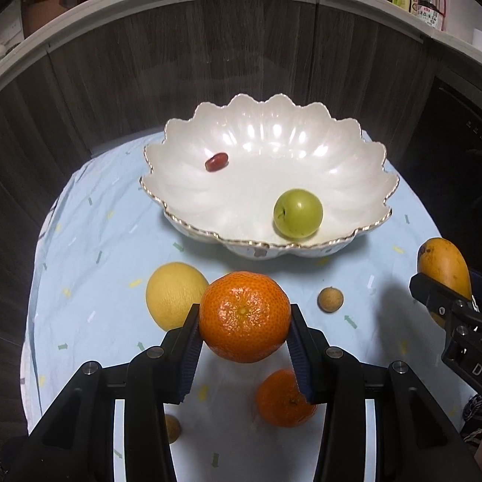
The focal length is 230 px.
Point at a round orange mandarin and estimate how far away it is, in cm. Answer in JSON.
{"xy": [245, 315], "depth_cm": 9.3}
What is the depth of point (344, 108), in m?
0.497
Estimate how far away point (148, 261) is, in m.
0.225
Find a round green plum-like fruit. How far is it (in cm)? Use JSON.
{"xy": [298, 212], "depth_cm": 19.7}
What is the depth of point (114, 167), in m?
0.314
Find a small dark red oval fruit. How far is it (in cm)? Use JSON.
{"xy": [216, 162], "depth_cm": 27.7}
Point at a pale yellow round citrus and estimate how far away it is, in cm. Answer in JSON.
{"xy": [173, 293], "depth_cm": 15.9}
